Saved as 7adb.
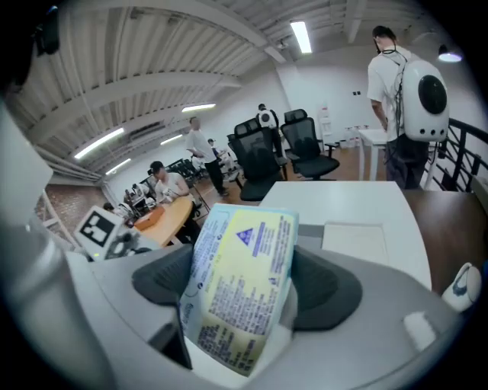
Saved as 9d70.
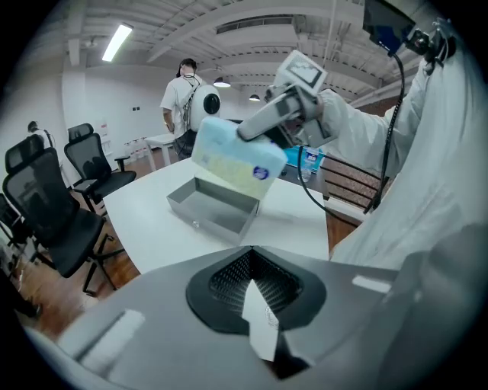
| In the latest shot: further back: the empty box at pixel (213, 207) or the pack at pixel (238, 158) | The empty box |
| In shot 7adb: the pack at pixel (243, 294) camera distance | 59 mm |
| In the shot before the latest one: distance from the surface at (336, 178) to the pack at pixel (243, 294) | 2304 mm |
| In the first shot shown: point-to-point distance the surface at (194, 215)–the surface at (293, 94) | 4006 mm |
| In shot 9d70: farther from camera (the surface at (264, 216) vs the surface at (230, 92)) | The surface at (230, 92) |
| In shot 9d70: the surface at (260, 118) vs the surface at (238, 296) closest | The surface at (238, 296) |
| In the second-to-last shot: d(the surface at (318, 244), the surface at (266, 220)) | 289 mm |
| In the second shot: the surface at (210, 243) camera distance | 262 mm |
